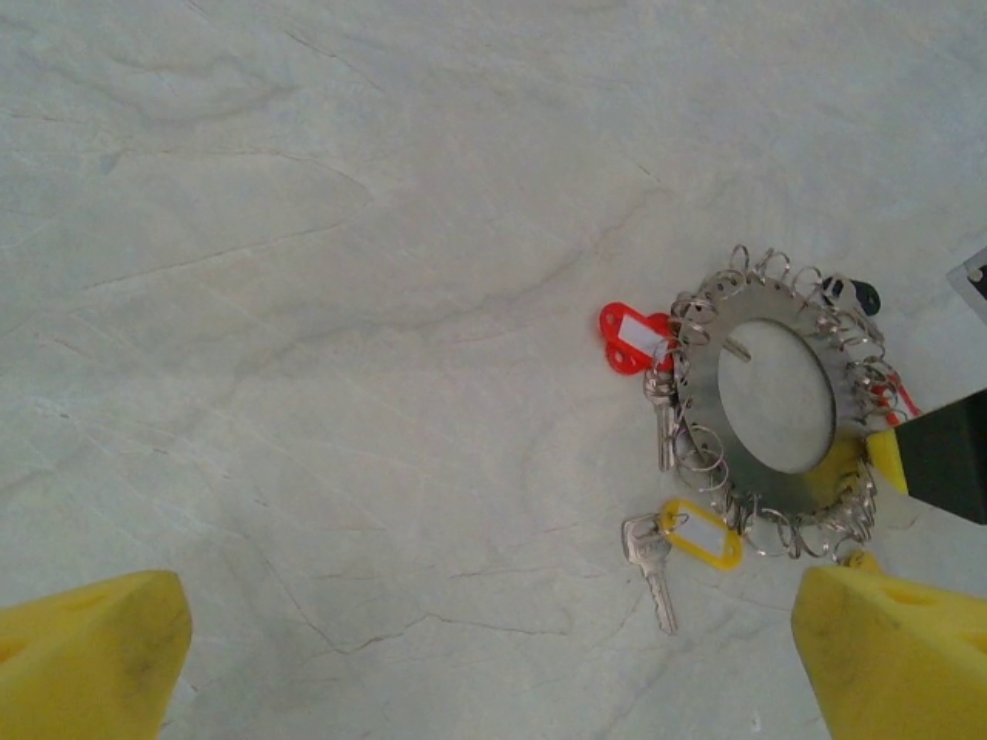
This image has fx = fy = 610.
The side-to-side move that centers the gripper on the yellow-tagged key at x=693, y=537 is 9.7 cm right.
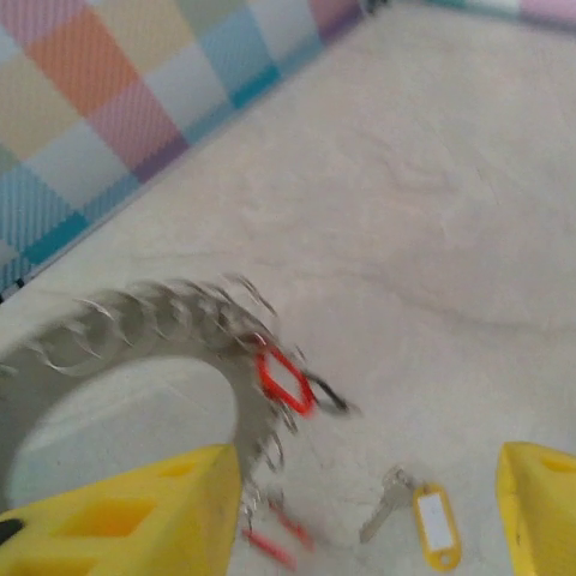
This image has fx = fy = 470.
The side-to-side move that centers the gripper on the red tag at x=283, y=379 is 3.5 cm left.
